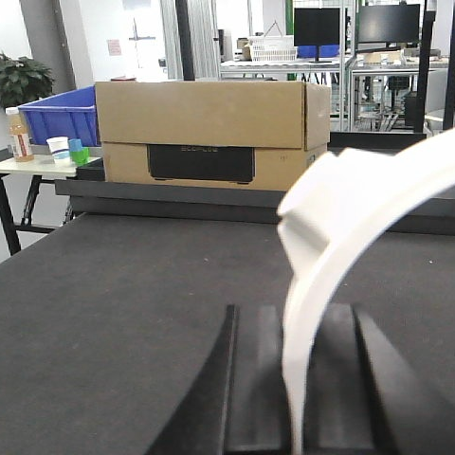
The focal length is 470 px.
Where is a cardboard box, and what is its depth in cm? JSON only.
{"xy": [221, 135], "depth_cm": 96.8}
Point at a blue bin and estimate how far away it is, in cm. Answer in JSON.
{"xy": [64, 114], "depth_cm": 166.8}
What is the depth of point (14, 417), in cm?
52.7
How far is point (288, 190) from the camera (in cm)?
97.3
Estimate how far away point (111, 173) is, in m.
1.056
